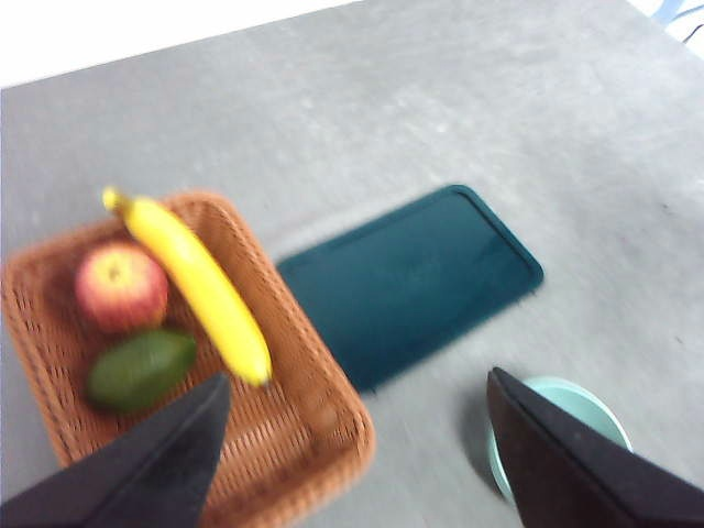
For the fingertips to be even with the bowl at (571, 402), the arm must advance 283 mm.
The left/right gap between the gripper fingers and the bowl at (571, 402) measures 193 mm right.
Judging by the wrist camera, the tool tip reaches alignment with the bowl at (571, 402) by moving down.
